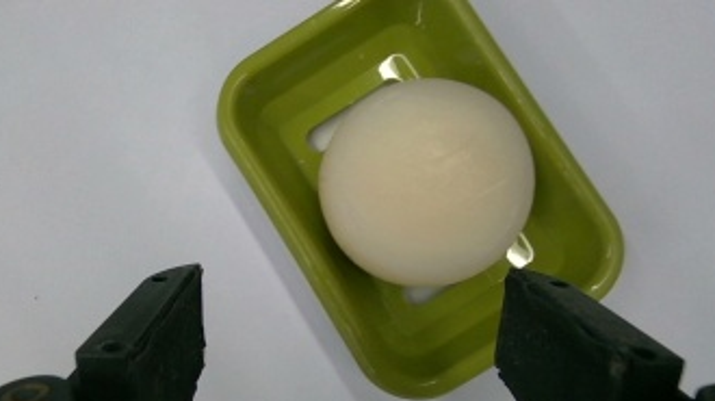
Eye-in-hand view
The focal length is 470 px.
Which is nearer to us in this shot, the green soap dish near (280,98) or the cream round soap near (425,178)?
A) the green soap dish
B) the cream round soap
B

